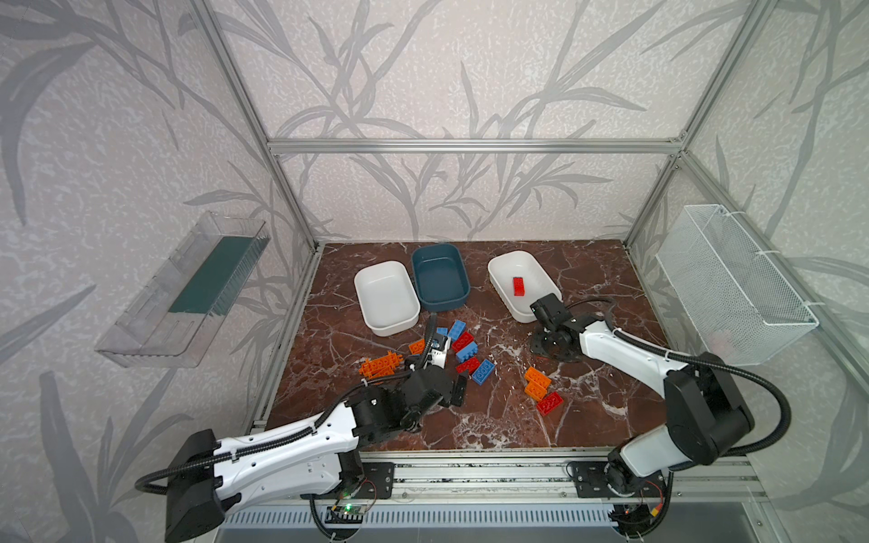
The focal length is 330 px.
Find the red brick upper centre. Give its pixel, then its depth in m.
(466, 337), 0.964 m
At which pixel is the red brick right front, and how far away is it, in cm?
(545, 405), 84.5 cm
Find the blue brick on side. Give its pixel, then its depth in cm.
(465, 353), 92.5 cm
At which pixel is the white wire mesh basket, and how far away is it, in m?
(754, 321), 0.616 m
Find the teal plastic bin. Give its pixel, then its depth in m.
(442, 277), 1.099 m
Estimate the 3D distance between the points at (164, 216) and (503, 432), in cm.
86.6
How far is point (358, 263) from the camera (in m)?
1.177
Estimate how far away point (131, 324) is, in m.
0.584
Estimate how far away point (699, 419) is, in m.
0.440
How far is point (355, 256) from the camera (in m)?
1.193
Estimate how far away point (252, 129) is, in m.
0.895
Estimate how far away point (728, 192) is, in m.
0.832
